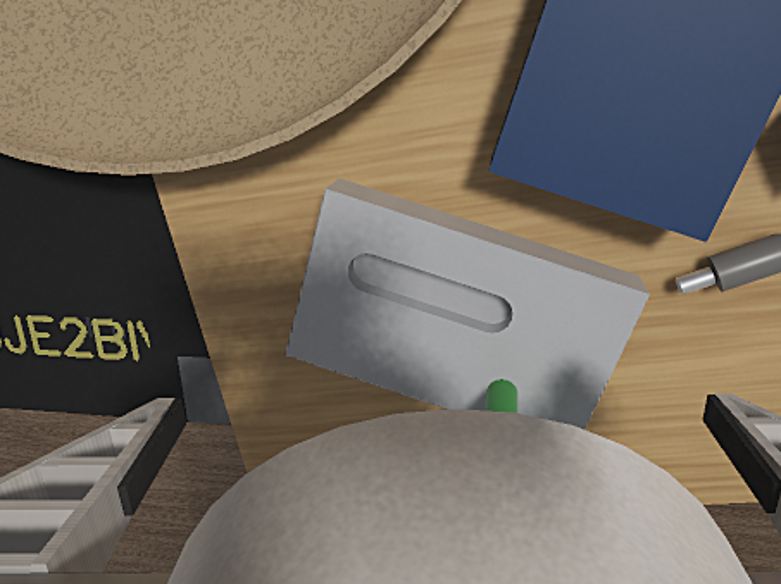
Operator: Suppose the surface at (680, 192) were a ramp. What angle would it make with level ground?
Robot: 0 deg
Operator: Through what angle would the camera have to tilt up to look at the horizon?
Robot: 67 deg
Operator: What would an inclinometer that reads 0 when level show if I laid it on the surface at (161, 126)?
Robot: 38 deg
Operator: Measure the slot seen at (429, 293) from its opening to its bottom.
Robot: 0.007 metres
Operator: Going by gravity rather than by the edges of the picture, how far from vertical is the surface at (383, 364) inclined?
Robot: 90 deg
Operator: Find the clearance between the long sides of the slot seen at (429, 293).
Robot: 0.012 metres
